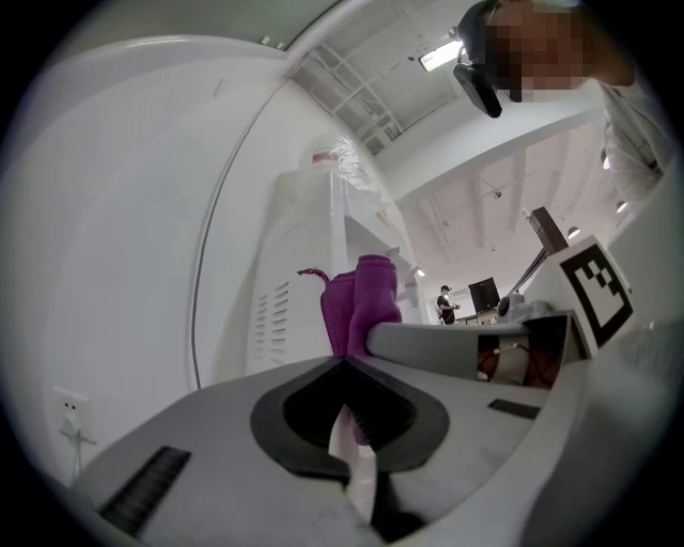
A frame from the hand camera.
Input: Not the pixel distance, the real one: how far is point 323,188 from point 464,203?
Output: 4469 mm
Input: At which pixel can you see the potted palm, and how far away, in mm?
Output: Can't see any potted palm
Input: Which of the dark screen and point 247,348 is the camera farther from?
Output: The dark screen
